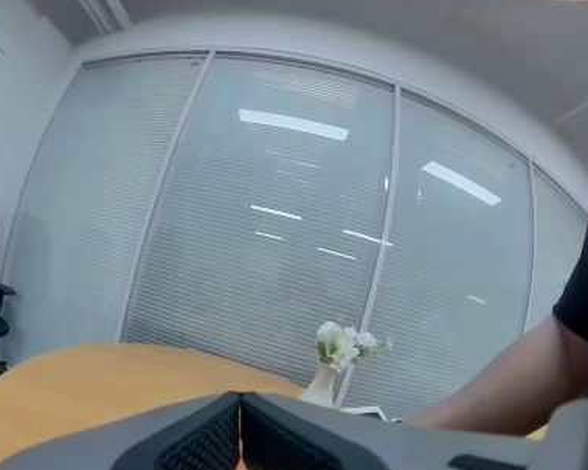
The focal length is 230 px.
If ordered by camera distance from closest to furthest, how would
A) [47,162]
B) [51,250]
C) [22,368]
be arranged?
[22,368] → [51,250] → [47,162]

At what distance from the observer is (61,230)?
0.92 metres

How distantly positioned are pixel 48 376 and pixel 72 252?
3.075ft

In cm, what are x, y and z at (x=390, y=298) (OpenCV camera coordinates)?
(45.1, 27.7, 106.3)

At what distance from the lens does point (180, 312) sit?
0.93m

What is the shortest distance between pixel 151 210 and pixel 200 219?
258 millimetres

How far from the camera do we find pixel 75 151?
1032 mm

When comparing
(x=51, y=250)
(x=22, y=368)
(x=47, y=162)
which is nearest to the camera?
(x=22, y=368)

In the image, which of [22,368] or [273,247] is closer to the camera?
[22,368]

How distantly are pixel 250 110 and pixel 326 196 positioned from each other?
60.1 centimetres

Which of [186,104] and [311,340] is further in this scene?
[186,104]

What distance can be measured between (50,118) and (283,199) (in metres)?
1.76

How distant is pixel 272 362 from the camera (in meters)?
0.94

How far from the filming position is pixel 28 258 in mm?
849

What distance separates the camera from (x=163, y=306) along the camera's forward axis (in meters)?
0.92

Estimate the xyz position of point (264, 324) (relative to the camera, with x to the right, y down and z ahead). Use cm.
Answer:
(-11.8, 39.1, 96.7)

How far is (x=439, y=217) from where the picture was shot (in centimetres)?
119.1

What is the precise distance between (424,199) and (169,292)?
1329mm

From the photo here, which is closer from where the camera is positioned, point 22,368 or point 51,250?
point 22,368

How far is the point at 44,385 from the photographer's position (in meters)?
0.24

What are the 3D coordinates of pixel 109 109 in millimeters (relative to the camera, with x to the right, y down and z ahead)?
(-1068, -851, 1118)

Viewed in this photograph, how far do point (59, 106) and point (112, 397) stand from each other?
197.8 cm

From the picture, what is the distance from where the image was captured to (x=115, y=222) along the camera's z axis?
974 mm
